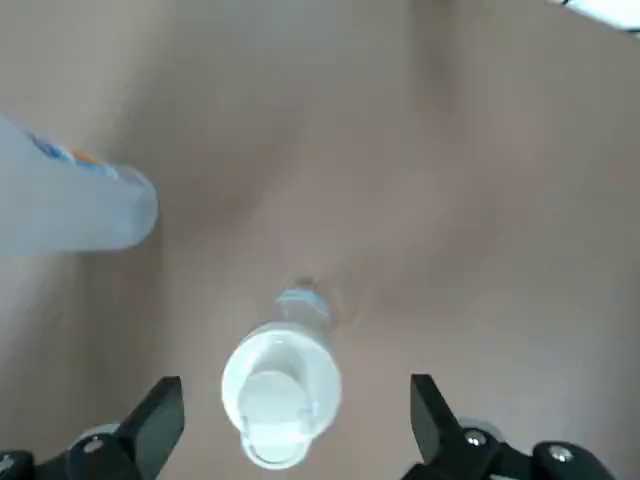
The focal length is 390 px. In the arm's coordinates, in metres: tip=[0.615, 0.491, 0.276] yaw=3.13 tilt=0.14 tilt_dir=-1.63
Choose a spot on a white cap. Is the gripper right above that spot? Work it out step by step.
White cap: at (281, 377)
Spot straight below the gripper: (306, 338)
Gap right in the image: about -0.013 m
Gap up in the image: about -0.016 m
Image right, in the arm's axes = (cos(yaw), sin(yaw)) = (cos(3.13), sin(3.13)) = (-1.000, 0.012)
Image up, in the arm's axes = (-sin(yaw), cos(yaw)) = (-0.012, -1.000)
Move = gap right * image right + gap up * image up = -0.013 * (-1.000, 0.012) + (-0.016) * (-0.012, -1.000) = (0.013, 0.016) m
New position = tip + move = (0.615, 0.491) + (0.013, 0.016) = (0.628, 0.507) m
Length of the move = sqrt(0.013^2 + 0.016^2) = 0.021 m
Lined up (within 0.02 m)? 0.021 >= 0.02, so no
